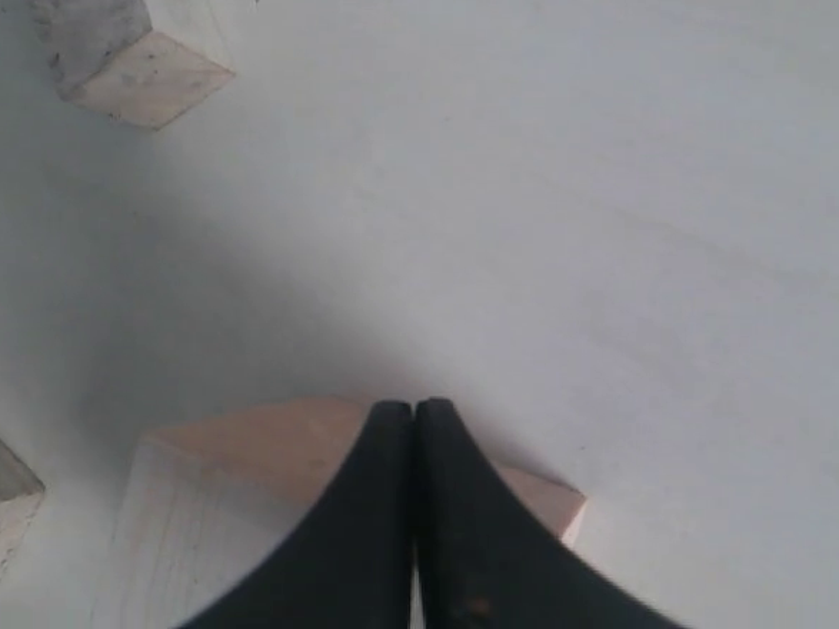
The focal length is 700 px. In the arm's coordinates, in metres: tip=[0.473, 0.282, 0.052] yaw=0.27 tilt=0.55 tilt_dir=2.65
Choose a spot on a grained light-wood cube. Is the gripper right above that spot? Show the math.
Grained light-wood cube: pixel (129, 32)
Where the gripper would land: (522, 387)
Gap right in the image ~ -0.112 m
Gap up in the image ~ 0.099 m
Image right, in the arm's axes = (cos(yaw), sin(yaw)) = (cos(0.27), sin(0.27)) = (0.964, 0.267)
Image up, in the arm's axes = (-sin(yaw), cos(yaw)) = (-0.267, 0.964)
Move = gap right * image right + gap up * image up = -0.112 * (0.964, 0.267) + 0.099 * (-0.267, 0.964) = (-0.134, 0.066) m
Goal = tip + move = (0.473, 0.282) + (-0.134, 0.066) = (0.339, 0.348) m
Distance to move = sqrt((-0.134)**2 + 0.066**2) = 0.149 m
Lined up (within 0.02 m)? 0.149 >= 0.02, so no
